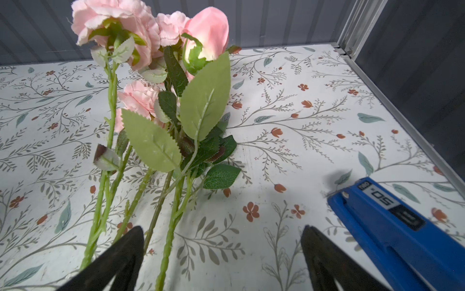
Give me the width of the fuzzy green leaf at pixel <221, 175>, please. About 3.1 cm.
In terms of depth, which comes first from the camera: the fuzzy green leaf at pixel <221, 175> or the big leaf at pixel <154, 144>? The big leaf.
